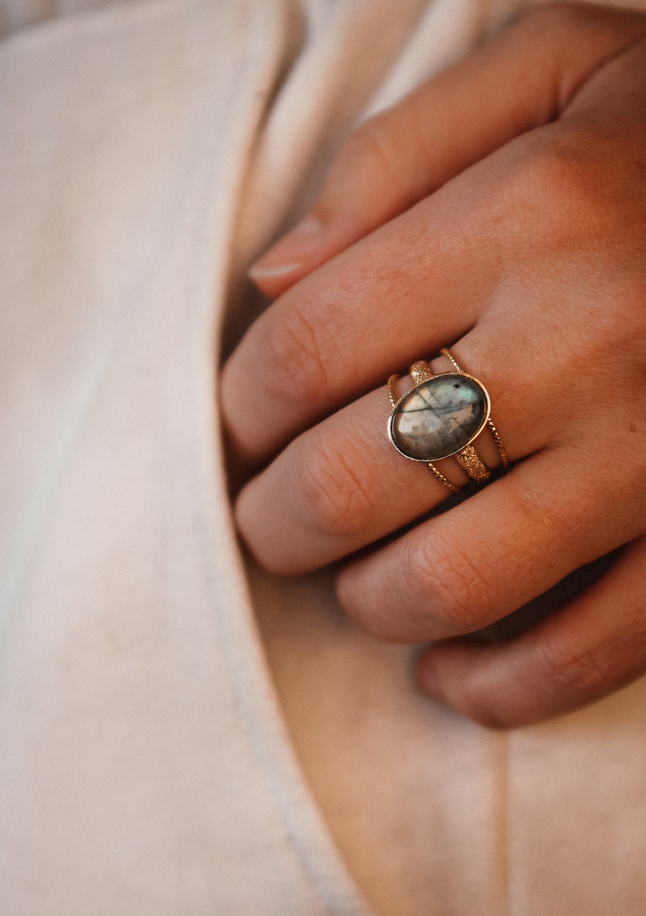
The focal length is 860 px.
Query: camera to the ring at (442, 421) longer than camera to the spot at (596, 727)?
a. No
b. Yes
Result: a
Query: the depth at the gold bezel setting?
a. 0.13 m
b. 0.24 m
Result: a
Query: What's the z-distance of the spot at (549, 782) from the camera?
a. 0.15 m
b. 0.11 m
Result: a
